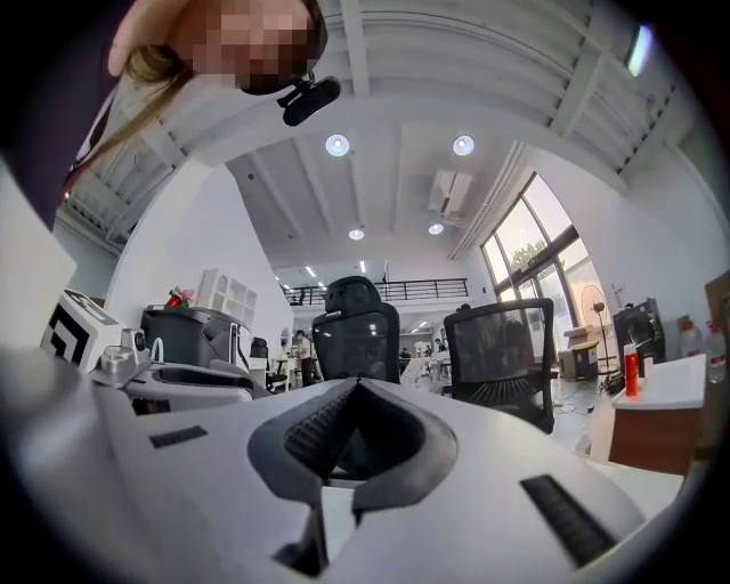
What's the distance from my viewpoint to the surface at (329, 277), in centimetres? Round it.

631

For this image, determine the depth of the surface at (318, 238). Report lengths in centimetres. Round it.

629

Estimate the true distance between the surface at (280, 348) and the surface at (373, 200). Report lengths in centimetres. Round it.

501

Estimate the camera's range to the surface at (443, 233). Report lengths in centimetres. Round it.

577

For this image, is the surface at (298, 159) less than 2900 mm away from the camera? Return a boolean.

False

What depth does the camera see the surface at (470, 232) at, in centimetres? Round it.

468

